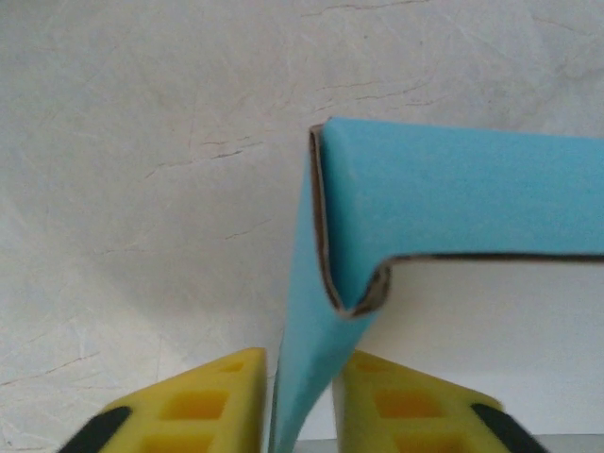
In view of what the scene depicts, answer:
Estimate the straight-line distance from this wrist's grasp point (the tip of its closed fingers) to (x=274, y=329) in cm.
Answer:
4.0

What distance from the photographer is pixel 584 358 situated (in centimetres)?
15.5

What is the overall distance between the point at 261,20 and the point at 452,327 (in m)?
0.13

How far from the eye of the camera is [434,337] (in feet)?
0.46

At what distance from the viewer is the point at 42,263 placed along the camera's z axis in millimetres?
117

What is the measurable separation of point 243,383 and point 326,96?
0.321 feet

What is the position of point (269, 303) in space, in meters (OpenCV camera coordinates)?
(-0.010, 0.027, 0.131)

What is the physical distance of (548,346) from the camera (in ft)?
0.49

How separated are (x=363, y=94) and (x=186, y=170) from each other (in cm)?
6.7

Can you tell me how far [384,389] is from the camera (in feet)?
0.23

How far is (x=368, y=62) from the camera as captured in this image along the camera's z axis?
13.1 cm

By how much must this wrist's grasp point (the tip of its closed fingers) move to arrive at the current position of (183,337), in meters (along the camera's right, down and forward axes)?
(-0.039, 0.002, 0.034)

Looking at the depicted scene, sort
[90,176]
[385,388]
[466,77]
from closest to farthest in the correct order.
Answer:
[385,388]
[90,176]
[466,77]

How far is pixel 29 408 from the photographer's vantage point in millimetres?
119

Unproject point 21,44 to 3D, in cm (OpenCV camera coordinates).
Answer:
(-8.3, -5.5, 11.1)

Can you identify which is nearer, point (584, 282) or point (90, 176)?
point (90, 176)

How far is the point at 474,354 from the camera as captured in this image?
0.14m

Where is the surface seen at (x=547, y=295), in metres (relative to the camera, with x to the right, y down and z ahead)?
(0.099, 0.027, 0.144)

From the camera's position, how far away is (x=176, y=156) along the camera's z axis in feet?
0.40

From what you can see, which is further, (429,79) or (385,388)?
(429,79)

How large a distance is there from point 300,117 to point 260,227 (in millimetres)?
41

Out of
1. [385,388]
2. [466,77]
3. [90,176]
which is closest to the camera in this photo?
[385,388]

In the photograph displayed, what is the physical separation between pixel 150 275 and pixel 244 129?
58 mm

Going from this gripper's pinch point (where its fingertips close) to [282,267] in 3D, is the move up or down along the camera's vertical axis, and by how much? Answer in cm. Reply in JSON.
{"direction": "up", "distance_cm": 2.1}

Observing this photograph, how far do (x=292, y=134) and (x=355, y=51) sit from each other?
0.04 meters

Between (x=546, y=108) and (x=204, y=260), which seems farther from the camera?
(x=546, y=108)

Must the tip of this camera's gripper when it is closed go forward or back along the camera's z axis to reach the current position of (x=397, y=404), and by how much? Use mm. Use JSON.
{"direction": "back", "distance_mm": 22}
